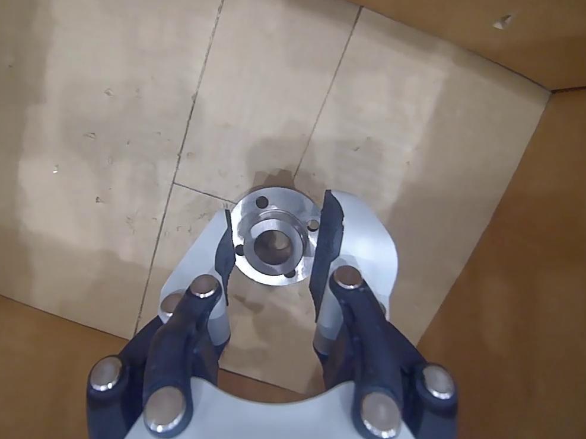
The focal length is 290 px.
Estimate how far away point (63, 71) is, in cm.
14.1
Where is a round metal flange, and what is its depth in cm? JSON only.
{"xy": [275, 221], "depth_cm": 12.9}
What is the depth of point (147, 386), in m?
0.06
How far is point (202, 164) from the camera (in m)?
0.15
